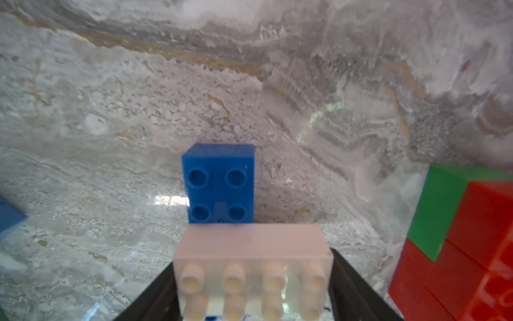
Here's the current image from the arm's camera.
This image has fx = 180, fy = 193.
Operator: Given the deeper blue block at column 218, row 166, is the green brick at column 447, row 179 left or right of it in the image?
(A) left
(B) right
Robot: B
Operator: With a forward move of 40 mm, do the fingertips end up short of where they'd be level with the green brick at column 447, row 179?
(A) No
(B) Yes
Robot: A
